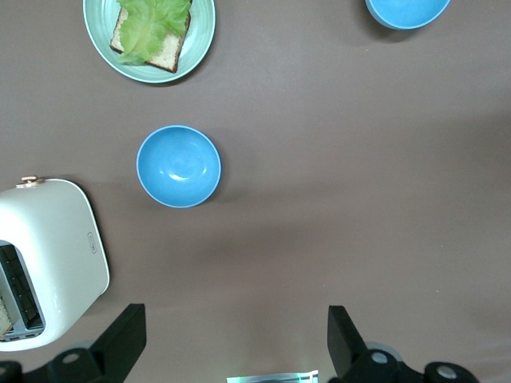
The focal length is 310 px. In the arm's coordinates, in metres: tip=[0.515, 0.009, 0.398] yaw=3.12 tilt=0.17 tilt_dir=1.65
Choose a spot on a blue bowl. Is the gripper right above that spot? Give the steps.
Blue bowl: pixel (178, 159)
Going straight down, the gripper lands at: (247, 172)
Gap right in the picture ≈ -0.120 m
Gap up in the picture ≈ 0.026 m
Picture right, in the arm's axes = (cos(yaw), sin(yaw)) = (cos(3.12), sin(3.12)) = (-1.000, 0.022)
Picture up, in the arm's axes = (-sin(yaw), cos(yaw)) = (-0.022, -1.000)
Move = gap right × picture right + gap up × picture up = -0.120 × (-1.000, 0.022) + 0.026 × (-0.022, -1.000) = (0.119, -0.029) m
Goal = tip + move = (0.515, 0.009) + (0.119, -0.029) = (0.634, -0.020) m
Length of the move = √(0.119² + (-0.029)²) = 0.122 m
Lined up (within 0.02 m)? 0.122 ≥ 0.02, so no
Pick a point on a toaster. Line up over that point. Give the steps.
Toaster: pixel (53, 270)
Going straight down, the gripper lands at: (247, 172)
Gap right in the picture ≈ -0.270 m
Gap up in the picture ≈ -0.102 m
Picture right, in the arm's axes = (cos(yaw), sin(yaw)) = (cos(3.12), sin(3.12)) = (-1.000, 0.022)
Picture up, in the arm's axes = (-sin(yaw), cos(yaw)) = (-0.022, -1.000)
Move = gap right × picture right + gap up × picture up = -0.270 × (-1.000, 0.022) + (-0.102) × (-0.022, -1.000) = (0.272, 0.096) m
Goal = tip + move = (0.515, 0.009) + (0.272, 0.096) = (0.787, 0.105) m
Length of the move = √(0.272² + 0.096²) = 0.288 m
Lined up before moving (within 0.02 m)? 0.288 ≥ 0.02, so no
